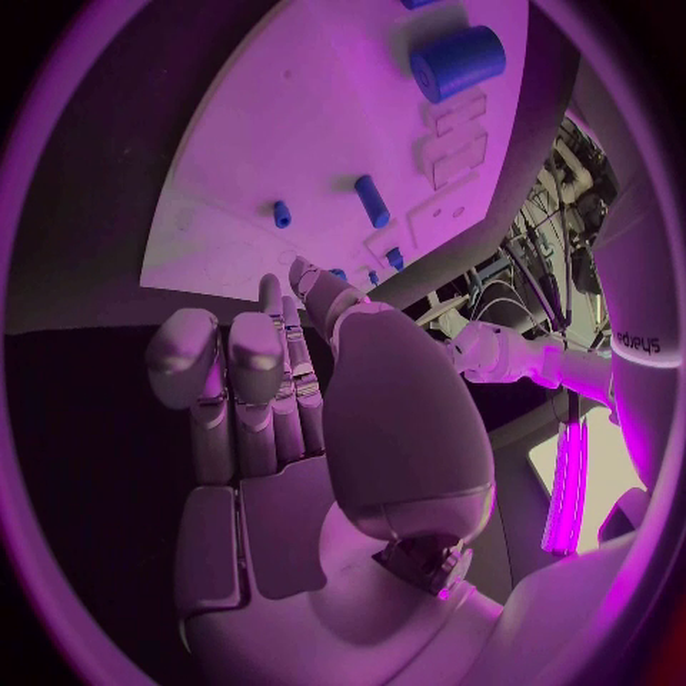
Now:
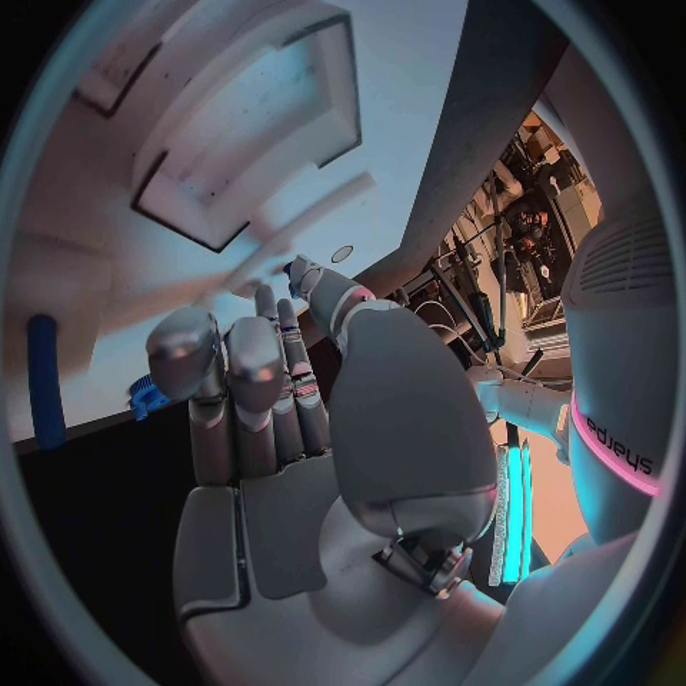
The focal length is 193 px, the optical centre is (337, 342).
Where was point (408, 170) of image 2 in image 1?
[490, 171]
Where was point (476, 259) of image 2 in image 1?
[548, 249]
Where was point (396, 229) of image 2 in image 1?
[483, 204]
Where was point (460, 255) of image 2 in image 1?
[533, 240]
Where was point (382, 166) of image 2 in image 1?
[480, 169]
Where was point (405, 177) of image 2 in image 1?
[489, 174]
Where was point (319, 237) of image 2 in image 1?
[449, 202]
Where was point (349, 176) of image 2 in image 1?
[467, 173]
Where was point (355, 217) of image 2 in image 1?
[465, 194]
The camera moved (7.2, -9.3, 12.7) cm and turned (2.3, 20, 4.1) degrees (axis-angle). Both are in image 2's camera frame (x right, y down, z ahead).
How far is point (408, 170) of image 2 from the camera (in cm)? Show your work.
Match in image 1: (490, 171)
Lens distortion: too large to triangulate
Estimated depth: about 11.0 cm
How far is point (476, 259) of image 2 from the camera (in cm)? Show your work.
Match in image 1: (548, 249)
Lens distortion: too large to triangulate
Estimated depth: about 113.3 cm
